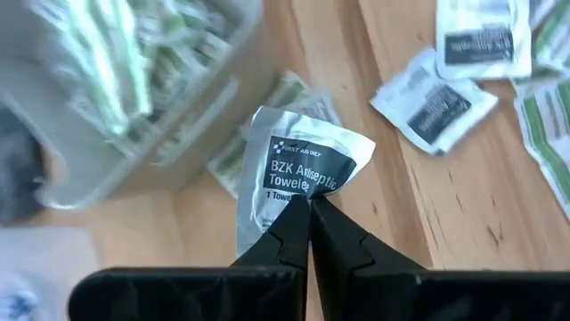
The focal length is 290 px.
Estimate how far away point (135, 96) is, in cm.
16.7
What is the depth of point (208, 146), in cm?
18.2
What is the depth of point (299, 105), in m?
0.189
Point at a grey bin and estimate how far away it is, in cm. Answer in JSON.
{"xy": [210, 103], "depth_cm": 14.2}
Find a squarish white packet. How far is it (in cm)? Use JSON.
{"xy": [434, 107], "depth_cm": 17.6}
